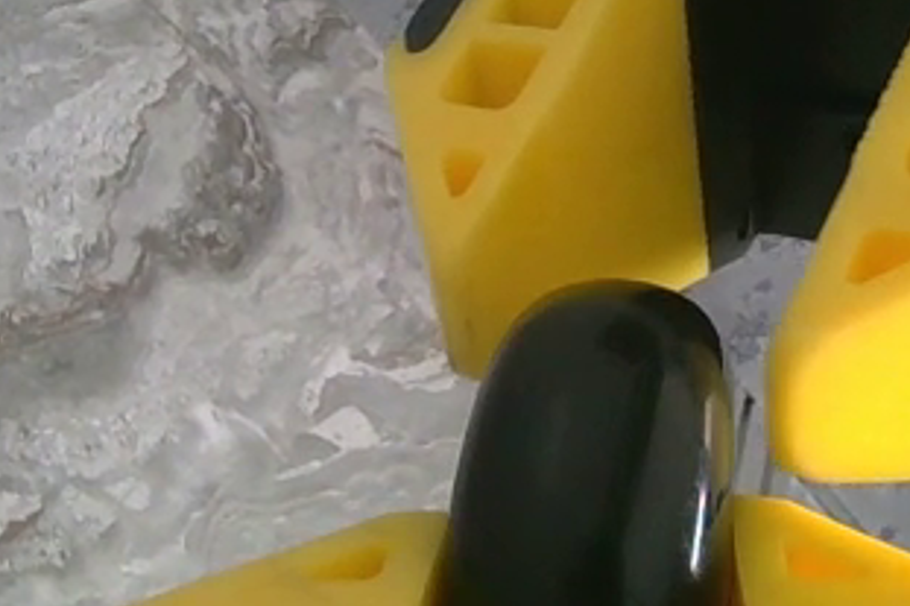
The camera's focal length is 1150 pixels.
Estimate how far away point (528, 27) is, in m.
0.131
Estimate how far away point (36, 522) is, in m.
0.367
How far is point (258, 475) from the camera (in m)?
0.443
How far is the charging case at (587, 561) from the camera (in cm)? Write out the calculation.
True span: about 2.0 cm
Opposite edges: (439, 558), (728, 565)
Apparent span = sqrt((728 - 439)^2 + (565 - 558)^2) = 289 px
Distance = focal length * true span / apparent span = 1150 * 2.0 / 289 = 8.0 cm
